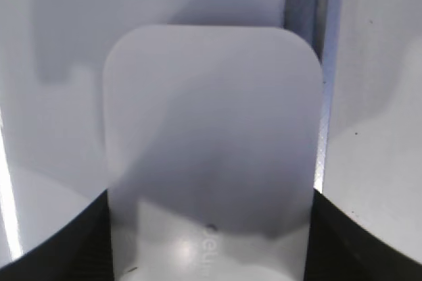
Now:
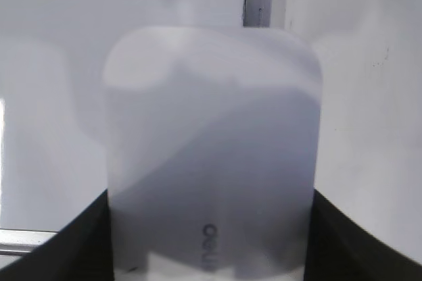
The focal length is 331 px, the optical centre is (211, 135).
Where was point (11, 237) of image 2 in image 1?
out of view
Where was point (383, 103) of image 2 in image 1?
out of view
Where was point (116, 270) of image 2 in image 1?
on the gripper
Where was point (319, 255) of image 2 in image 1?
on the gripper
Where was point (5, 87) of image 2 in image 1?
out of view
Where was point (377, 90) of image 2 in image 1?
out of view
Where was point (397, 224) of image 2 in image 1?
out of view
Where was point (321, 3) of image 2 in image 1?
out of view
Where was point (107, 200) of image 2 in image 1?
on the gripper
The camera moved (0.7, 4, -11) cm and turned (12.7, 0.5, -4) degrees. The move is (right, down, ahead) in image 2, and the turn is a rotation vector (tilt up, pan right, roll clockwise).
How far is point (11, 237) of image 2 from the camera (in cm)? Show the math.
In image 1: out of view, so can't triangulate
Depth by eye ≈ 24.7 cm
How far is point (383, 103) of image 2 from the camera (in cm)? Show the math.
In image 1: out of view, so can't triangulate
Depth by eye ≈ 24.5 cm
